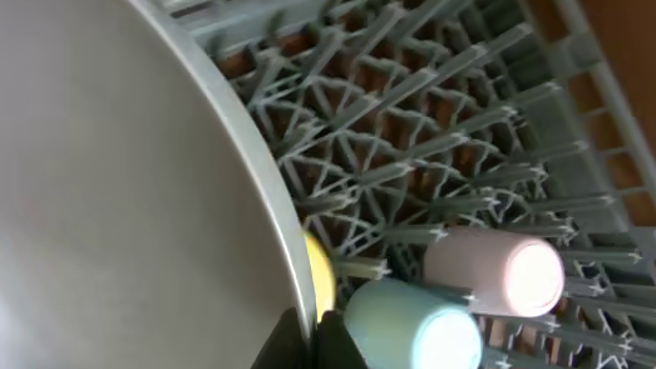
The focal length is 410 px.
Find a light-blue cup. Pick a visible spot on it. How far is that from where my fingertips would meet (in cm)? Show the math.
Where the fingertips would meet: at (302, 329), depth ≈ 9.5 cm
Light-blue cup: at (414, 333), depth ≈ 25.6 cm
Ahead = object depth − fingertip depth = 25.6 − 9.5 = 16.1 cm
Right of the fingertips ≈ 7.0 cm
Down from the fingertips ≈ 6.2 cm
Total distance = √(ahead² + right² + down²) = √(16.1² + 7.0² + 6.2²) = 18.6 cm
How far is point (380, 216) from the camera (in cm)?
36.2
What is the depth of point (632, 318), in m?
0.408
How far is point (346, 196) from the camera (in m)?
0.343
